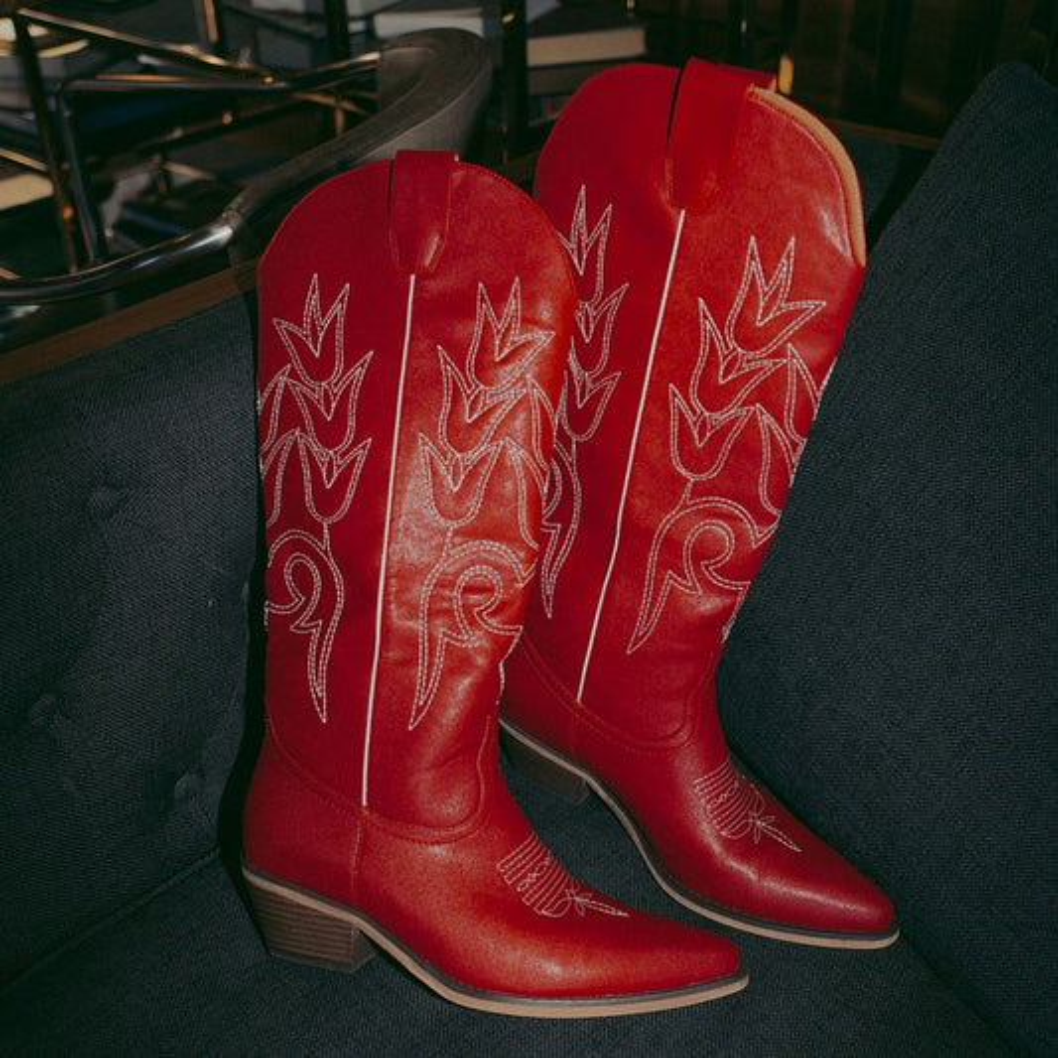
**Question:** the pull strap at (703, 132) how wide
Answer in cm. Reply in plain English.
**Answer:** Approximately 3.1 centimetres.

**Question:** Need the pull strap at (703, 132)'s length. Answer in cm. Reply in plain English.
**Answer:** It comes to about 6.6 centimetres.

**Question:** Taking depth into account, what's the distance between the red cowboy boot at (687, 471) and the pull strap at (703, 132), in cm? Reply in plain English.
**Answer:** About 16.0 centimetres.

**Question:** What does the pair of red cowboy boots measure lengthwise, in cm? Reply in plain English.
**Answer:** Looks like 45.1 centimetres.

